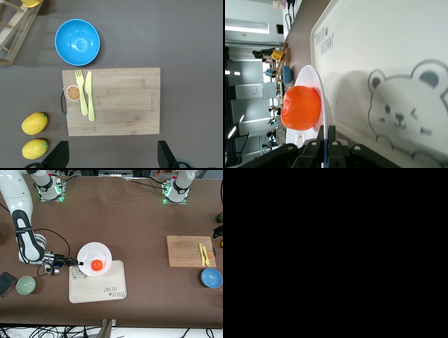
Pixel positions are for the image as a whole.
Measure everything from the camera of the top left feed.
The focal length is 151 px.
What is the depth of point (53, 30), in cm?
49.6
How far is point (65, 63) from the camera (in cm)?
51.3
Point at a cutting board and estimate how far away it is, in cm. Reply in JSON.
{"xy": [121, 105], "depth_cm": 52.4}
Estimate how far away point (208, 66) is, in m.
0.513
